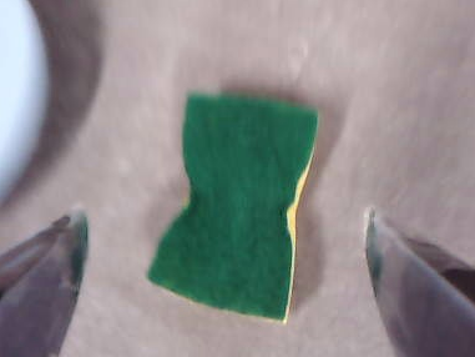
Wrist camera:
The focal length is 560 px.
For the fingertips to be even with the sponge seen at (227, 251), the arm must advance 10.0 centimetres.
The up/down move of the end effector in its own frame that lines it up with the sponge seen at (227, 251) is 7.7 centimetres down.
